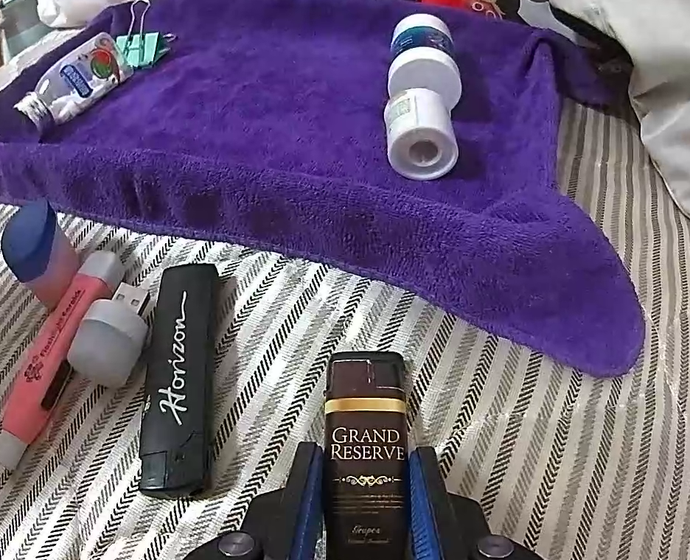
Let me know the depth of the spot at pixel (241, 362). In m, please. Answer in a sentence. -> The camera's distance to the spot at pixel (241, 362) comes out to 0.141 meters.
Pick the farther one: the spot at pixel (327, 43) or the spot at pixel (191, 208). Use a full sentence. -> As for the spot at pixel (327, 43) and the spot at pixel (191, 208), the farther away is the spot at pixel (327, 43).
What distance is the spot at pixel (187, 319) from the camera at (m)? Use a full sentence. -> Seen from the camera, the spot at pixel (187, 319) lies at a depth of 0.139 meters.
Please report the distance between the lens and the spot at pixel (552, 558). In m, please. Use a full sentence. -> The spot at pixel (552, 558) is at a depth of 0.099 meters.
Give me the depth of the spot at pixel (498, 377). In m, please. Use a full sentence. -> In this image, the depth of the spot at pixel (498, 377) is roughly 0.135 meters.
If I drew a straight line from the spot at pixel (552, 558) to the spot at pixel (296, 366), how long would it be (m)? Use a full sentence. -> The direct distance between the spot at pixel (552, 558) and the spot at pixel (296, 366) works out to 0.097 meters.
